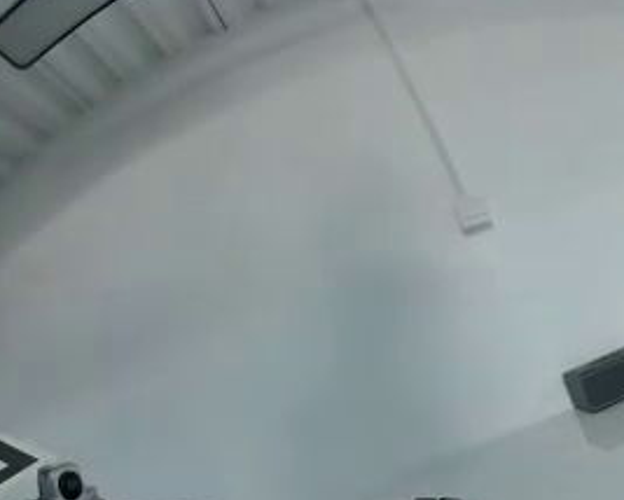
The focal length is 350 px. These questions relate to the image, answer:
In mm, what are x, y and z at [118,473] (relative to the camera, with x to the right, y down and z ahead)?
(-692, 680, 1035)

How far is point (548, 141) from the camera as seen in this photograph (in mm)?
932

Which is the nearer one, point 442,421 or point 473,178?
point 442,421

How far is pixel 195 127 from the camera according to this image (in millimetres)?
1398

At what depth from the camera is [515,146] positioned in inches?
37.78

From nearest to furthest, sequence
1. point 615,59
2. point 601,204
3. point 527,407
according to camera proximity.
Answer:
1. point 527,407
2. point 601,204
3. point 615,59

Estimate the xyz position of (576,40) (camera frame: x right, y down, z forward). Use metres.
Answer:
(0.918, -0.872, 1.050)

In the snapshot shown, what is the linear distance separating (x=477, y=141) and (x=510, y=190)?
195 mm

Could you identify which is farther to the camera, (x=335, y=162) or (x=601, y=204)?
(x=335, y=162)

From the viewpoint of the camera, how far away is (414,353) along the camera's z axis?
0.842 metres

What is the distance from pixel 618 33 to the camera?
1014mm

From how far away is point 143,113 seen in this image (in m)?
1.555

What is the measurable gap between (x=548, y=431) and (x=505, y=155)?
2.616 feet

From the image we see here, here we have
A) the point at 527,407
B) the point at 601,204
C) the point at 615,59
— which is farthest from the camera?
the point at 615,59

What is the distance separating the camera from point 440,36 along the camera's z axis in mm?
1214

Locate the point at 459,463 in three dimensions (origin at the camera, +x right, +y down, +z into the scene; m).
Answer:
(0.302, 0.470, 0.634)

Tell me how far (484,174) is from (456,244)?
0.799ft

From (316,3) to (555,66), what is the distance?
102.3cm

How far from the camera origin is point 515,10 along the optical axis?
1180 mm

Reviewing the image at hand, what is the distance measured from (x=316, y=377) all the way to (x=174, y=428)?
1.602ft

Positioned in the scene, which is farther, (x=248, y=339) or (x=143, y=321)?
(x=143, y=321)

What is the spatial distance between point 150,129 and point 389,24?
1011mm

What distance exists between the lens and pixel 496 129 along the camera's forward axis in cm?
99.8
